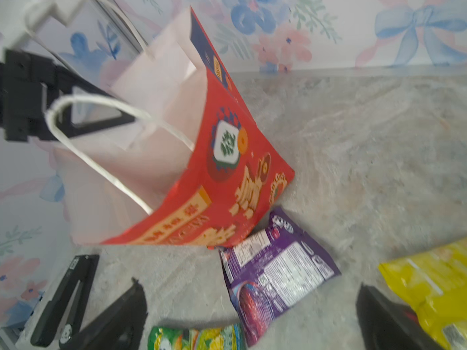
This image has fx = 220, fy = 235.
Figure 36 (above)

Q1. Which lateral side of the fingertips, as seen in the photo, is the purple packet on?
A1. Right

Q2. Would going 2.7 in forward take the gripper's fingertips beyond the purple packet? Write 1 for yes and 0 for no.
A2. 0

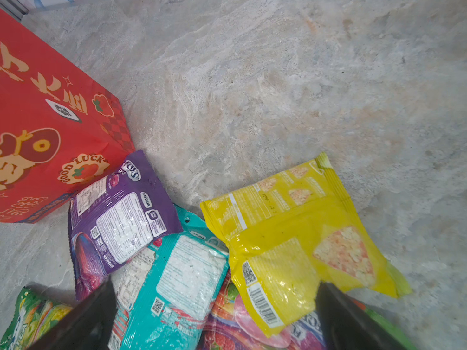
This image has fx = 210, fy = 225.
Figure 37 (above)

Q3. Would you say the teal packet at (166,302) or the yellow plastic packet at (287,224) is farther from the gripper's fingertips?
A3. The teal packet

